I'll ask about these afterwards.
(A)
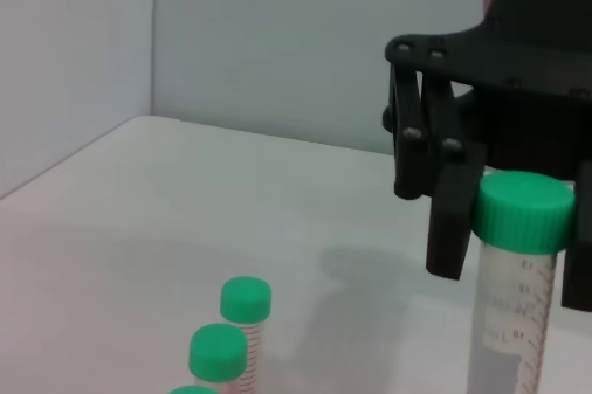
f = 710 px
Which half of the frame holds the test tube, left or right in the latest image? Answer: right
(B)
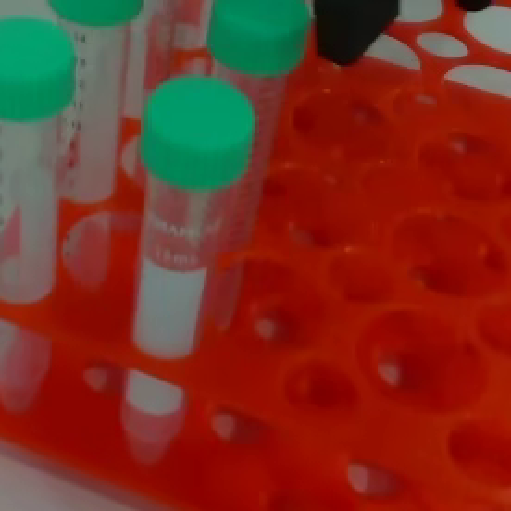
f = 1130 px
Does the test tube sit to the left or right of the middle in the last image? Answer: left
